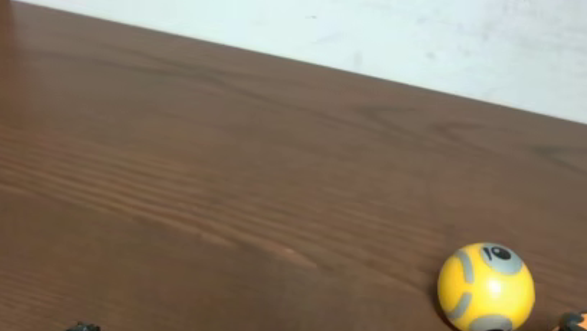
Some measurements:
Q1. What depth does the camera see the spot at pixel (x=17, y=56) at? (in metres) A rough figure will do. Tell me briefly.
A1. 0.56 m from the camera.

Q2. What depth does the camera see the spot at pixel (x=508, y=151) at? (in metres) A rough figure will do. Tell me briefly.
A2. 0.50 m from the camera.

Q3. What depth does the camera see the spot at pixel (x=558, y=72) at? (in metres) A rough figure will do. Tell me briefly.
A3. 0.56 m from the camera.

